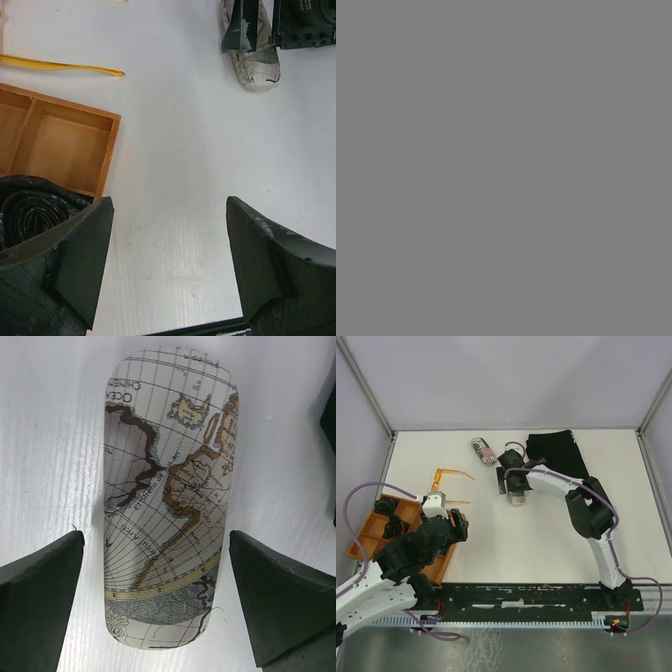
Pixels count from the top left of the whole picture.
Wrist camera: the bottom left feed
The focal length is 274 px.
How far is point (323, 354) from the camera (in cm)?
13.8
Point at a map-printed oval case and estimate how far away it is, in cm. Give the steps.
Pixel: (166, 497)
Edge pixels: (103, 496), (229, 499)
Span in the image = √((229 − 103)² + (499 − 496)²) = 126 px
True span ≈ 6.0 cm
Depth = focal length × true span ÷ span in the image = 274 × 6.0 ÷ 126 = 13.0 cm
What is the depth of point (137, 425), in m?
0.12
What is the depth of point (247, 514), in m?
0.16
